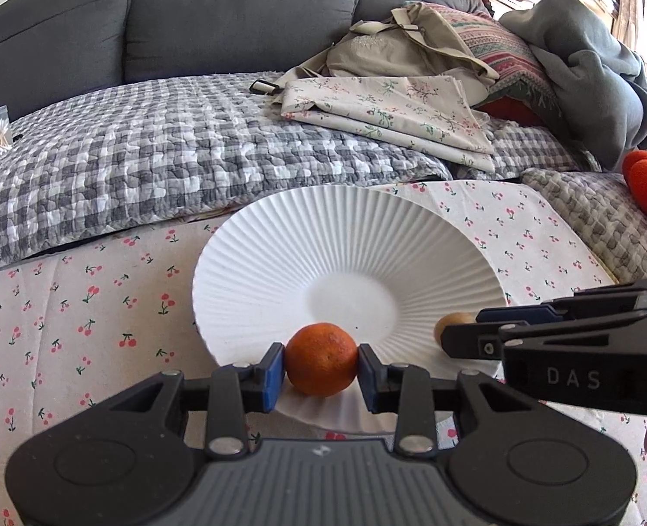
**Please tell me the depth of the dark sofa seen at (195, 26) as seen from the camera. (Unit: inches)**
21.7in

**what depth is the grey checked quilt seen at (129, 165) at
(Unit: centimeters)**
27.8cm

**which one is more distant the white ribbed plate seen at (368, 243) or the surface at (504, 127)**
the surface at (504, 127)

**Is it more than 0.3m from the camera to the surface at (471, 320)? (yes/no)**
no

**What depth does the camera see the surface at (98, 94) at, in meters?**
0.497m

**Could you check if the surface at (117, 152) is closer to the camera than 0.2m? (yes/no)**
no

